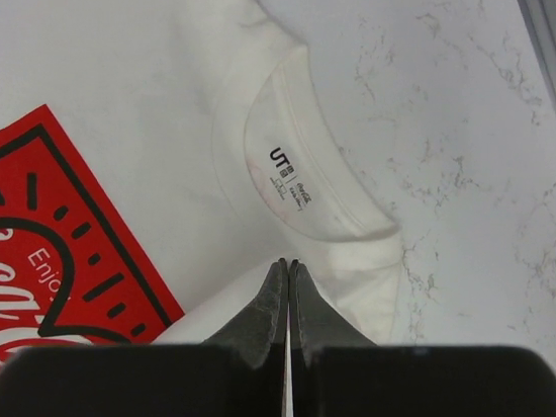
Depth reading at pixel x=189, y=167?
Answer: Depth: 290 millimetres.
Please report the distance between the lens and pixel x=485, y=279.
Answer: The depth is 312 millimetres.
How much distance separates the camera from pixel x=0, y=296?
Answer: Looks like 288 millimetres.
Camera distance of pixel x=390, y=400?
Answer: About 30 millimetres.
